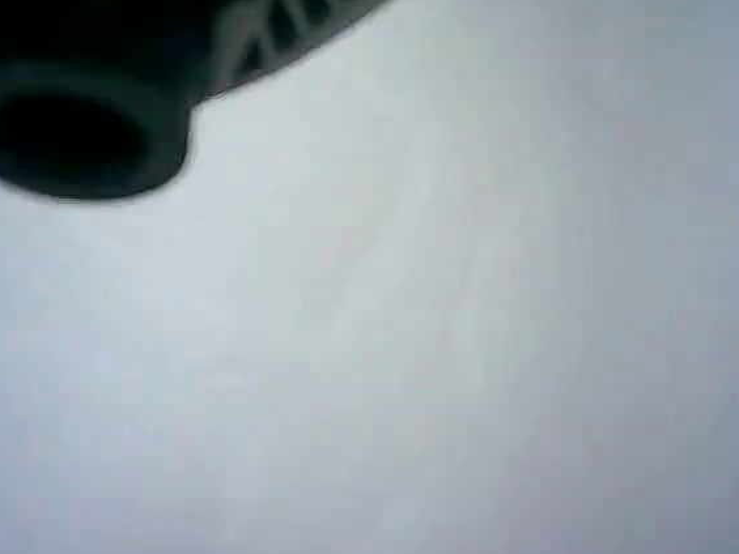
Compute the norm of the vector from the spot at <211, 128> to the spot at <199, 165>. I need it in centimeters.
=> 1.4 cm
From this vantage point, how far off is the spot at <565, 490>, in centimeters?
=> 26.2 cm
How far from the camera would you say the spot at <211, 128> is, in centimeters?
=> 21.0 cm
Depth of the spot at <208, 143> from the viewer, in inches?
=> 8.3 in
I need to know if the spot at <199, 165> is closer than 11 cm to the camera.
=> No
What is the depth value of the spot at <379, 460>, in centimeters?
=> 25.7 cm
